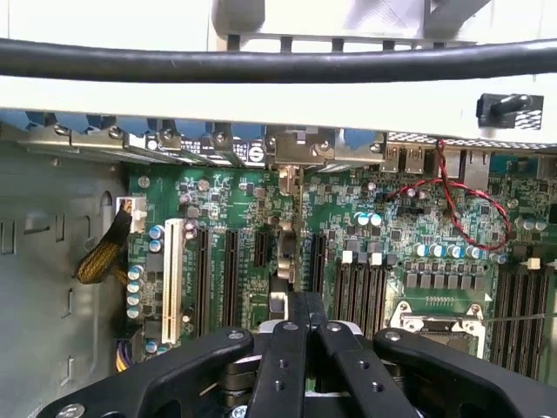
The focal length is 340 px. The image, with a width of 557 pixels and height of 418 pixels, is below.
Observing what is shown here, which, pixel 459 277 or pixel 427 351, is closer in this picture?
pixel 427 351

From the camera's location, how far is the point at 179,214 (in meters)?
0.245

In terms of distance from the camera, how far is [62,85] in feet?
0.291

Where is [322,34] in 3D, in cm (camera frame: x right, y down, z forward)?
(3.4, -13.5, 25.8)

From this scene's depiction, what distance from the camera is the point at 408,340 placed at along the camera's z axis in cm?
10.5

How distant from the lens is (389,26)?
0.848 ft

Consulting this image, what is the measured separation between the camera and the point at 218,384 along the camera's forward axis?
0.331 ft

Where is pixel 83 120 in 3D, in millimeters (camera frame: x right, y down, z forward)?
(-68, -32, 119)

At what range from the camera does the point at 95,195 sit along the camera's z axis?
211 mm

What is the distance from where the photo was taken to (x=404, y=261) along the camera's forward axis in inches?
9.99

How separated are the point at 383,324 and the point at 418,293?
0.035 metres

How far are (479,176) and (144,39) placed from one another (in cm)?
25.6

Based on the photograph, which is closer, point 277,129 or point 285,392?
point 285,392

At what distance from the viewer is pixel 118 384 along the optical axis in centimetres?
8.0

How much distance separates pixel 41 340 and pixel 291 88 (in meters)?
0.170

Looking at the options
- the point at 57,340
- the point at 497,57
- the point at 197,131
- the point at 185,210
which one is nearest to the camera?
the point at 497,57

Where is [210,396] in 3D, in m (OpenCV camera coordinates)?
(-0.020, 0.053, 0.099)

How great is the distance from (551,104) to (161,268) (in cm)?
22.9

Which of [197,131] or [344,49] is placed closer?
[197,131]

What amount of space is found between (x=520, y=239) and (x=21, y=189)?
0.315 meters

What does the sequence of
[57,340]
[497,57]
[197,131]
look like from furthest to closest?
[57,340] → [197,131] → [497,57]

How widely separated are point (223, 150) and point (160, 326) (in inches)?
6.42

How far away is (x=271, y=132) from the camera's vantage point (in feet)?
0.437
